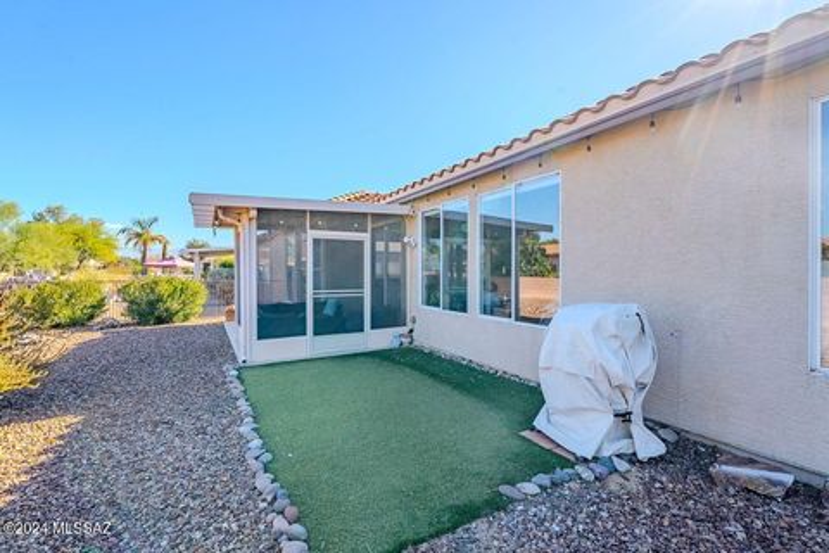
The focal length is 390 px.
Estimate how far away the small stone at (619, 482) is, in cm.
335.7
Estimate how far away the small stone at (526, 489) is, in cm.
326.6
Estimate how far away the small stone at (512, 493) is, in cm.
319.9
